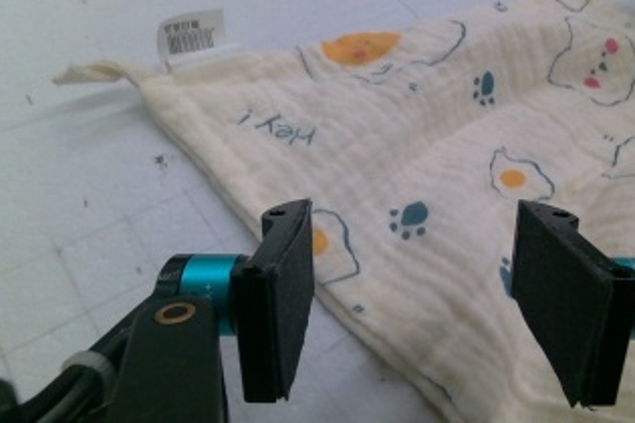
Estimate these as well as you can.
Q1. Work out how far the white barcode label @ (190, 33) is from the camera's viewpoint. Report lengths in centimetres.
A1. 20cm

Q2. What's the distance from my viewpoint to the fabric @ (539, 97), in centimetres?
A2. 22cm

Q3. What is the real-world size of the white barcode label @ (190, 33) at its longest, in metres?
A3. 0.03m

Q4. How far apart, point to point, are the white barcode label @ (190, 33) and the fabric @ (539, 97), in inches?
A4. 7in

